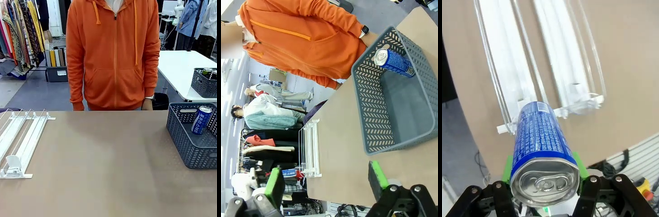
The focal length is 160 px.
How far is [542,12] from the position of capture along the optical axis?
312mm

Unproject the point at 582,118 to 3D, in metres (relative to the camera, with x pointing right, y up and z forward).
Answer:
(0.074, -0.022, 0.377)

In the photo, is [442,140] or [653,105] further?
[442,140]

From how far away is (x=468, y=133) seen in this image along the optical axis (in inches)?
47.15

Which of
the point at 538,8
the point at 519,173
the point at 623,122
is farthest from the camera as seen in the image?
the point at 623,122

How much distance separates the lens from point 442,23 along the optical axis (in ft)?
0.915

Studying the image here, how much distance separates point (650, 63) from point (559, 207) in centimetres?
54.5

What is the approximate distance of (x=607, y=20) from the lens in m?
0.344

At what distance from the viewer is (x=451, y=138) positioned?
117.8cm

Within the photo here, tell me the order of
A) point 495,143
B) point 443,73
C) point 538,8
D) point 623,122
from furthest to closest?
point 443,73 > point 623,122 > point 495,143 > point 538,8

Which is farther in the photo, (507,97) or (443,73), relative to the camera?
(443,73)

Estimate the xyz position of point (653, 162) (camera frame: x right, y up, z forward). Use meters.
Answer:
(0.474, -0.243, 0.620)

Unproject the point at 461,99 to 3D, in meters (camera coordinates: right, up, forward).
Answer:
(-0.193, 0.021, 0.320)

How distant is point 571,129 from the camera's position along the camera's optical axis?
1.233ft

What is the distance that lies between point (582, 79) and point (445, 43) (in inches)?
12.44

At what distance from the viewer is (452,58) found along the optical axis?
0.985 ft

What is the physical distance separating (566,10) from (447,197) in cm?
168.2

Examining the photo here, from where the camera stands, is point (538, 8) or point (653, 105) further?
point (653, 105)

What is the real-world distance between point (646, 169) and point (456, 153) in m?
1.372

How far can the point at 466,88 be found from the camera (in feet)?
1.043

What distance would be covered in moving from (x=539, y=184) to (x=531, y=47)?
0.286 metres

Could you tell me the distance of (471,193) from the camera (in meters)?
0.086

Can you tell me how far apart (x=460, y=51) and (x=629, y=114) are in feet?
1.423
